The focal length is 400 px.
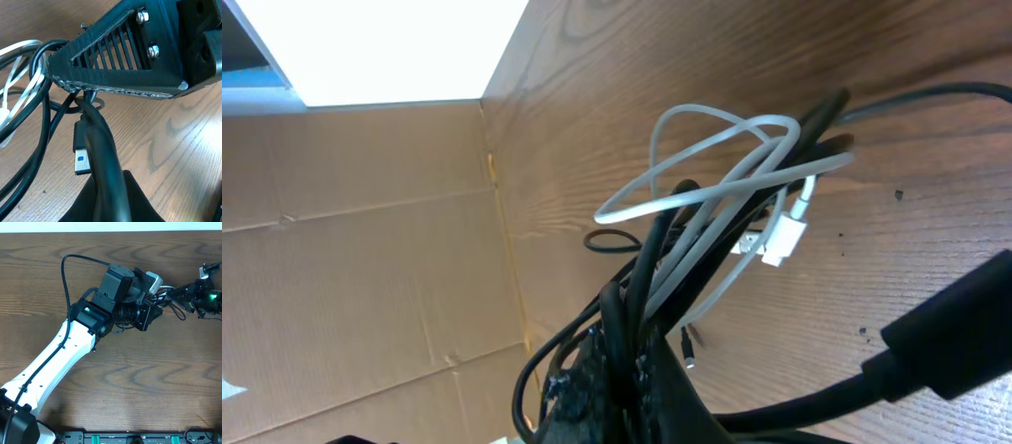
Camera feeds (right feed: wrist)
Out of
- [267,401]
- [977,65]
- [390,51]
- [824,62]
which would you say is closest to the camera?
[977,65]

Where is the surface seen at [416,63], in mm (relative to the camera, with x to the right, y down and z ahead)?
(-365, -290, 736)

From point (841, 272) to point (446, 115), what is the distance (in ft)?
2.976

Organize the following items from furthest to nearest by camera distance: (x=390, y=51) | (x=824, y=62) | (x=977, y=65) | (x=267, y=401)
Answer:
(x=267, y=401) > (x=390, y=51) > (x=824, y=62) > (x=977, y=65)

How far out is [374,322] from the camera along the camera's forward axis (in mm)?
835

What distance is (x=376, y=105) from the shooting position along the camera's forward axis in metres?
0.862

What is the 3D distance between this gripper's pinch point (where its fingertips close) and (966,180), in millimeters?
190

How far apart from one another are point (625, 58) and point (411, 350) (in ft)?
2.577

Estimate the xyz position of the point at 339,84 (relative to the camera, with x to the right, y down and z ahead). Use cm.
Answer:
(-52.6, -26.1, 76.3)

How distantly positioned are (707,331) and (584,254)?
10.16 inches

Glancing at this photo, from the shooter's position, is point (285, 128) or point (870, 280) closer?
point (870, 280)

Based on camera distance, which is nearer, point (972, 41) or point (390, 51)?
point (972, 41)

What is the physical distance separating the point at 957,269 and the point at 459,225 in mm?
902

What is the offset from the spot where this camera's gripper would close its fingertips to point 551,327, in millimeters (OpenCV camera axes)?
(-124, 179, 701)

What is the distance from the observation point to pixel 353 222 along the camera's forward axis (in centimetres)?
83.1

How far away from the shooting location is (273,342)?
759 mm

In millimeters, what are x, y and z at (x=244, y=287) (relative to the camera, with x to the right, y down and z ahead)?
(-693, 126, 746)

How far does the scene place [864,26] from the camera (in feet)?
0.671

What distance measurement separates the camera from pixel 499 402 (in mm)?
943

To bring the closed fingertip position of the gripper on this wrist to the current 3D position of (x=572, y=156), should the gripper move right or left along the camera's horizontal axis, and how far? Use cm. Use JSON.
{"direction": "left", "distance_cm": 5.7}

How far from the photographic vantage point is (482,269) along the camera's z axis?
945 millimetres

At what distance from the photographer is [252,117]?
0.767 metres

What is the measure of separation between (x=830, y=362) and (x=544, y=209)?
0.521m

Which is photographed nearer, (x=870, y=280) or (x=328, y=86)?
(x=870, y=280)

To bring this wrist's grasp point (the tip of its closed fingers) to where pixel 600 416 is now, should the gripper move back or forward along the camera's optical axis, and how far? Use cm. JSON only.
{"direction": "back", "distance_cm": 3.1}

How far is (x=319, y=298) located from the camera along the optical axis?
2.611 ft

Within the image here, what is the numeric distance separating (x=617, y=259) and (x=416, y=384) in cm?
64.7
